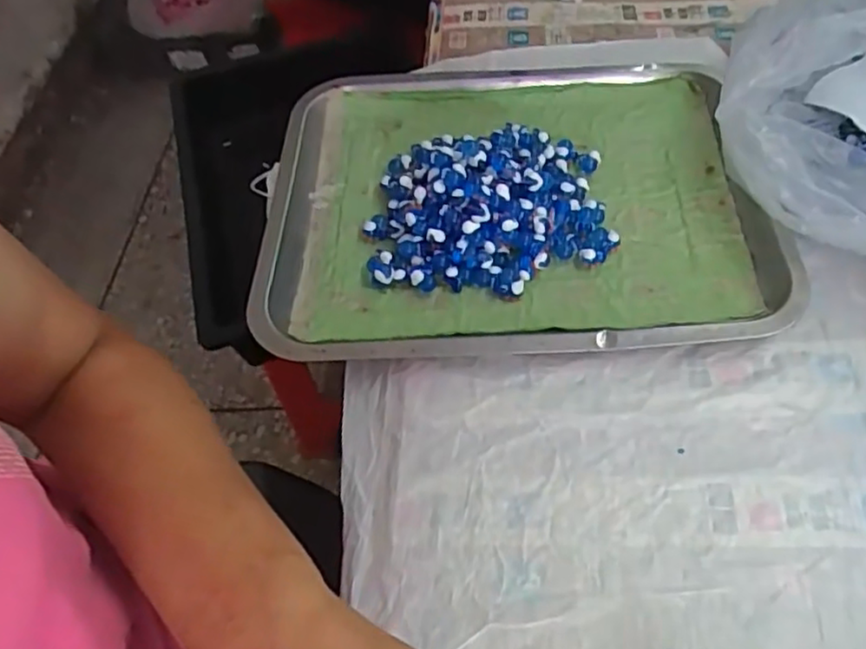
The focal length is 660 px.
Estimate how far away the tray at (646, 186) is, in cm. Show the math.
Edge pixels: (246, 301), (808, 283)
True size ≈ 41.0 cm
Apparent size = sqrt((808 - 246)^2 + (301 - 283)^2) = 562 px
Distance = focal length * true size / apparent size = 660 * 41.0 / 562 = 48.1 cm
